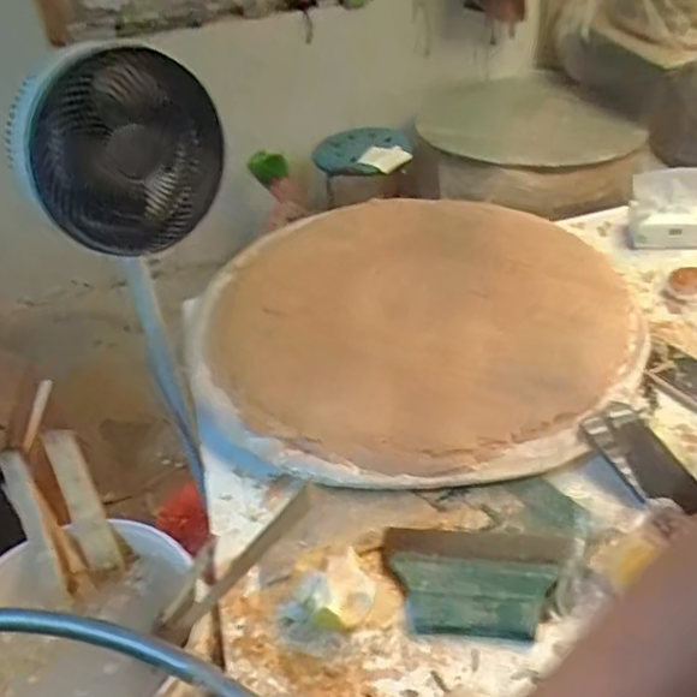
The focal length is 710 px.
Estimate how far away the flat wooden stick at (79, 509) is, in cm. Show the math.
Opposite edges: (49, 430), (109, 570)
True size ≈ 18.2 cm
Size in the image = √((109 - 49)² + (570 - 430)²) = 152 px
Distance = focal length × true size / size in the image = 710 × 18.2 / 152 = 85.0 cm
